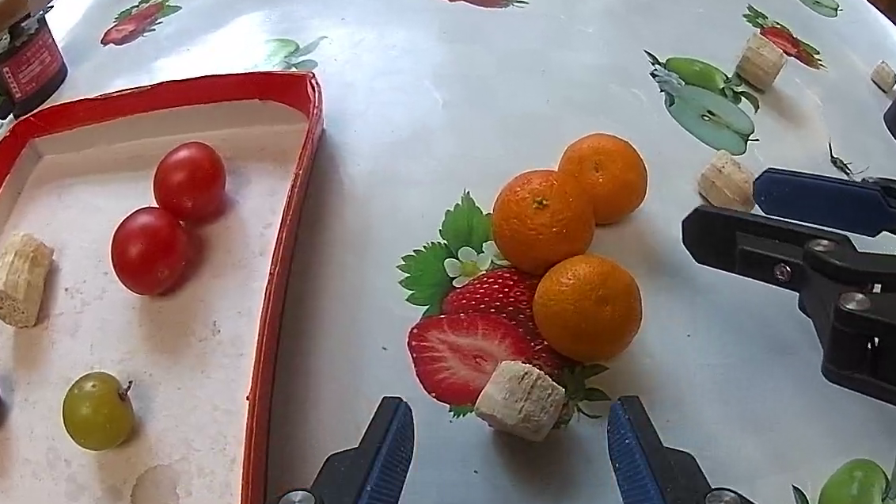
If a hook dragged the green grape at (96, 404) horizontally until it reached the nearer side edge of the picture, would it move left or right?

left

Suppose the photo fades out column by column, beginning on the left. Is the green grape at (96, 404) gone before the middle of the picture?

yes

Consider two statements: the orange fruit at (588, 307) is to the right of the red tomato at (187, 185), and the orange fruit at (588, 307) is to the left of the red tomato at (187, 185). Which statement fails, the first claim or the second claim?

the second claim

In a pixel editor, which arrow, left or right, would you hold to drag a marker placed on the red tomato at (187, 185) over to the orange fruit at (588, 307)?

right

